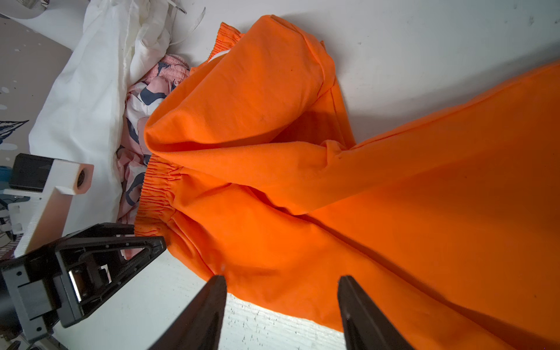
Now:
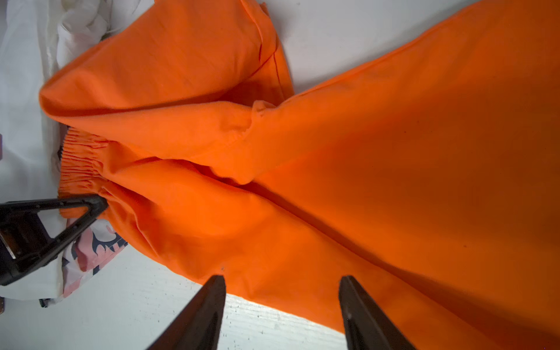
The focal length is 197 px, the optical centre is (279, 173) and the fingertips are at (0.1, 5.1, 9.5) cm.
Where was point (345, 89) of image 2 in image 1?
[416, 137]
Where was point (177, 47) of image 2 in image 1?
[254, 88]
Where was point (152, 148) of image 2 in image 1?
[233, 181]
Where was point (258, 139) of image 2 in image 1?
[331, 178]
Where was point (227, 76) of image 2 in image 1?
[293, 112]
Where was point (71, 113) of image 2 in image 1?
[166, 147]
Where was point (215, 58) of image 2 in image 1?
[285, 97]
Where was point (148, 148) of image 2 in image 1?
[229, 181]
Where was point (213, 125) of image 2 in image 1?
[292, 163]
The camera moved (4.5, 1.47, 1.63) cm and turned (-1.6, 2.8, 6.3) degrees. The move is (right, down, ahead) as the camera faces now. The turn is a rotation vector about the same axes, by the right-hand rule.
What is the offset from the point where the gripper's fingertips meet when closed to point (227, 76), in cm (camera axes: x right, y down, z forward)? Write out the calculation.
In image 1: (293, 112)
Lens distortion: small
With the camera's turn undone = (293, 112) rotated by (1.6, -2.8, -6.3) degrees = (276, 105)
Parallax in x = 276 - 227 = 49 px
Pixels from centre = 276 - 279 = -3 px
Depth = (focal length × move right - pixels from centre × move ahead) / parallax = (197 × 4.5 - (-3) × 1.63) / 49 = (886.5 - (-4.89)) / 49 = 891.39 / 49 = 18.2 cm
Right of the camera ≈ -4.9 cm
Down from the camera ≈ -8.4 cm
From the fingertips = (right, down, depth) - fingertips = (-4.9, -8.4, 18.2) - (0.1, 5.1, 9.5) = (-5.0, -13.5, 8.7) cm
Between the fingers? no
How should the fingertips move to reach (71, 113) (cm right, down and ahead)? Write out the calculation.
In image 1: (166, 147)
Lens distortion: small
With the camera's turn undone = (166, 147) rotated by (1.6, -2.8, -6.3) degrees = (150, 154)
Parallax in x = 150 - 71 = 79 px
Pixels from centre = 150 - 279 = -129 px
Depth = (focal length × move right - pixels from centre × move ahead) / parallax = (197 × 4.5 - (-129) × 1.63) / 79 = (886.5 - (-210.27)) / 79 = 1096.77 / 79 = 13.9 cm
Right of the camera ≈ -14.8 cm
Down from the camera ≈ -4.0 cm
From the fingertips = (right, down, depth) - fingertips = (-14.8, -4.0, 13.9) - (0.1, 5.1, 9.5) = (-14.9, -9.1, 4.4) cm
Between the fingers? no
